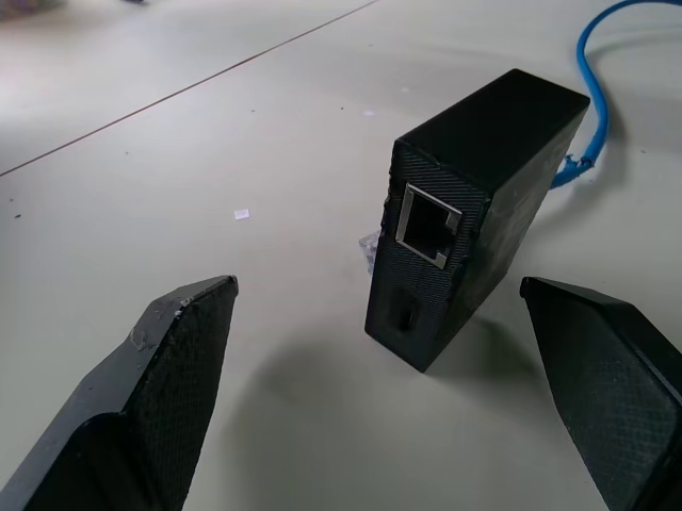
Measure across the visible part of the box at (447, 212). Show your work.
Physical size ≈ 7.7 cm
Edge pixels: (382, 344), (519, 70)
Size in the image = √((519 - 382)² + (344 - 70)²) = 306 px
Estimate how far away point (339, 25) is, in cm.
27.6
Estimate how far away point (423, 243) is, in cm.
8.3
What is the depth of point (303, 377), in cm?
10.4
